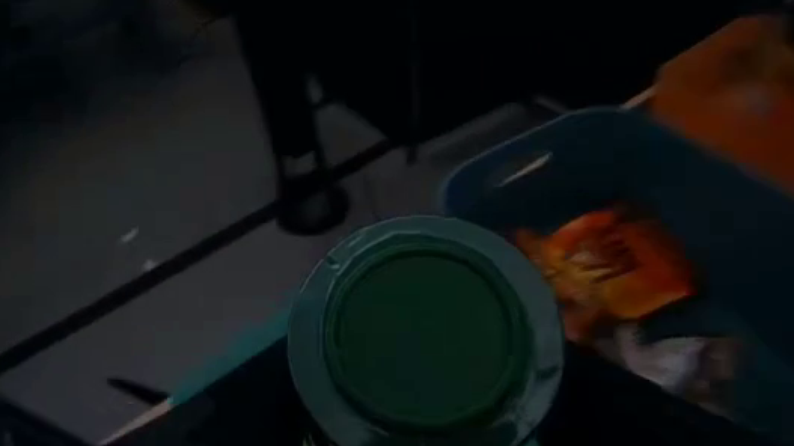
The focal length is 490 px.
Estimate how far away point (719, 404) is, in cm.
24.7
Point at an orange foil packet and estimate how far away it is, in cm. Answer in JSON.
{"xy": [610, 262], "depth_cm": 26.5}
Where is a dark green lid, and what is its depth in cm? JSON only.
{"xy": [427, 347], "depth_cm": 7.8}
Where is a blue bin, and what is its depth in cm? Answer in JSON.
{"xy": [769, 249], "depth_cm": 24.8}
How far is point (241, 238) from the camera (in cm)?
155.8
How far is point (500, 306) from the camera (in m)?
0.080
